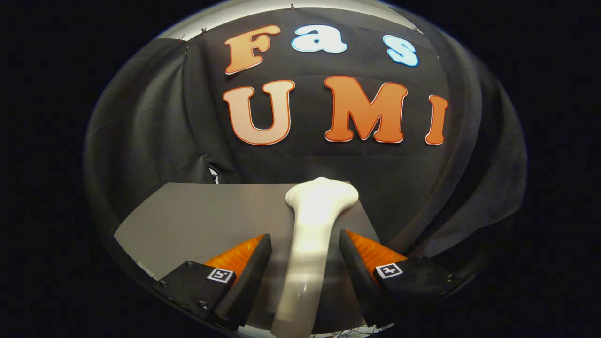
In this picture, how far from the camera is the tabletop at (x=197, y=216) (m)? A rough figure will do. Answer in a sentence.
The camera is separated from the tabletop at (x=197, y=216) by 0.21 m.
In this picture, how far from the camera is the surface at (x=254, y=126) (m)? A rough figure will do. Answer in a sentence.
The camera is separated from the surface at (x=254, y=126) by 0.63 m.
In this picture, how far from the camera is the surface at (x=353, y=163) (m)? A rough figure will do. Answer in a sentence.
The camera is separated from the surface at (x=353, y=163) by 0.65 m.
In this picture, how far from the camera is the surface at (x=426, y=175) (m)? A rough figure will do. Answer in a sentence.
The camera is separated from the surface at (x=426, y=175) by 0.61 m.
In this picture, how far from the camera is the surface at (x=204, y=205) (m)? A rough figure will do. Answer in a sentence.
The camera is separated from the surface at (x=204, y=205) by 0.24 m.
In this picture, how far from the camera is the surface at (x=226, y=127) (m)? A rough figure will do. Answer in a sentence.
The camera is separated from the surface at (x=226, y=127) by 0.66 m.
